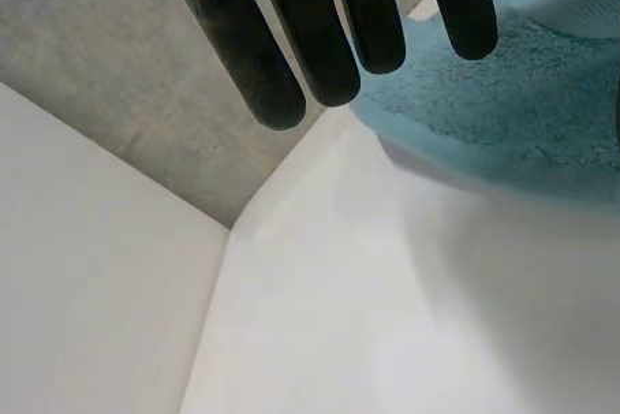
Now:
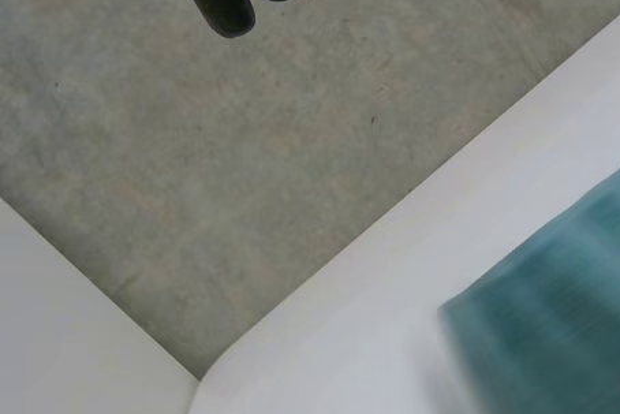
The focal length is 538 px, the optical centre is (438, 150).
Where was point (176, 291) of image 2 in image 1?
[187, 144]
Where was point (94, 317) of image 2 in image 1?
[105, 174]
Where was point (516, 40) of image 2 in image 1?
out of view
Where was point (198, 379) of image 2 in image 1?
[229, 228]
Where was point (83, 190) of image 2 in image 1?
[60, 47]
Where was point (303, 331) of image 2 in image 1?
[321, 156]
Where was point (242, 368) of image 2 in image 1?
[266, 205]
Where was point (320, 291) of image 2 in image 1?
[333, 119]
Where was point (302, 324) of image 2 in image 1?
[319, 151]
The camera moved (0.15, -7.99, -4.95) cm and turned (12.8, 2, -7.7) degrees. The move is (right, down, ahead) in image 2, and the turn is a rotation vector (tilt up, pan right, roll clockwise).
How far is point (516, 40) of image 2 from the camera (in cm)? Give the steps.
Match in image 1: out of view, so can't triangulate
Estimated depth ≈ 68.4 cm
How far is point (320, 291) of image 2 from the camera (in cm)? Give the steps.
Match in image 1: (333, 119)
Lens distortion: small
With the camera's turn undone = (333, 119) rotated by (-12.8, -2, 7.7) degrees = (309, 224)
Shift in y = 224 - 291 = -67 px
Pixels from centre = 224 - 150 = 74 px
Depth = (focal length * move down - pixels from centre * move ahead) / shift = (538 * (-7.99) - 74 * (-4.95)) / (-67) = (-4298.62 - (-366.3)) / (-67) = -3932.32 / (-67) = 58.7 cm
